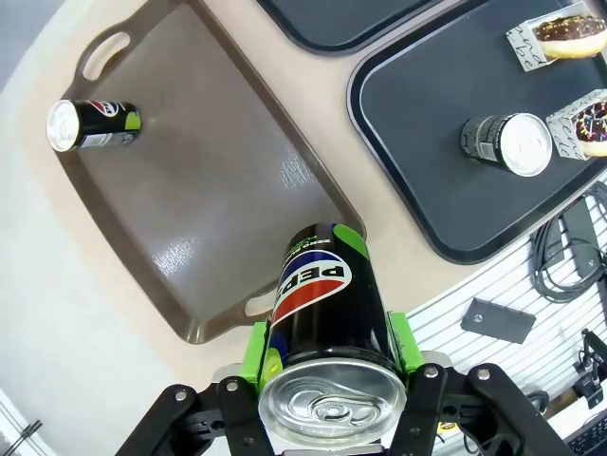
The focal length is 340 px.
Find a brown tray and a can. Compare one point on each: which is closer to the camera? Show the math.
Brown tray: at (199, 204), depth ≈ 39.7 cm
Can: at (332, 387), depth ≈ 9.8 cm
Depths: 9.8 < 39.7
Closer to the camera: can
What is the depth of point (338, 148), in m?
0.363
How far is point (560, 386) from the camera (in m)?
0.613
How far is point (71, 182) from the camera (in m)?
0.381
